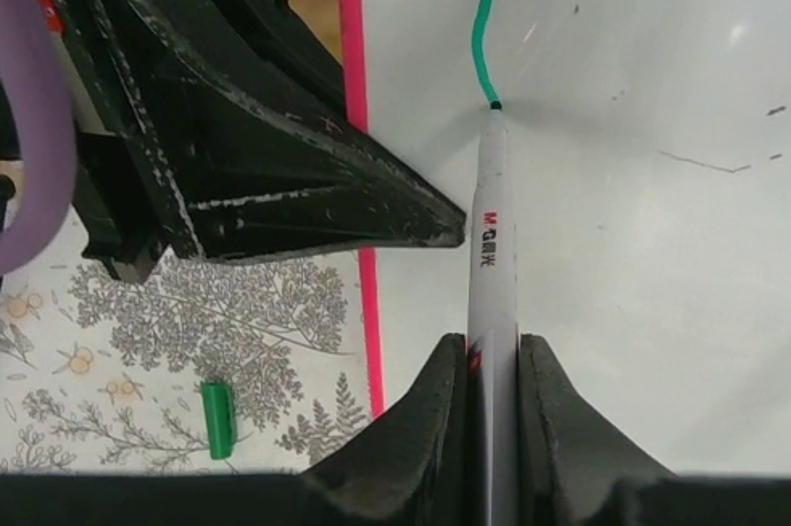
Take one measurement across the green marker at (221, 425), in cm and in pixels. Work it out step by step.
Real size ≈ 4.1 cm
Edge pixels: (215, 382), (226, 456)
Size in the image = √((226 - 215)² + (456 - 382)²) = 75 px
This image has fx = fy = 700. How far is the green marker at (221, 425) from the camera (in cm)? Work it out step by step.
Distance from the camera = focal length × real size / size in the image = 700 × 4.1 / 75 = 38.3 cm
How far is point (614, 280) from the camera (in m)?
0.22
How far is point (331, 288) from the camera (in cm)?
37.9
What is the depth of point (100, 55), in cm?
16.0
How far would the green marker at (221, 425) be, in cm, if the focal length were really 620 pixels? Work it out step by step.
Distance from the camera = focal length × real size / size in the image = 620 × 4.1 / 75 = 33.9 cm
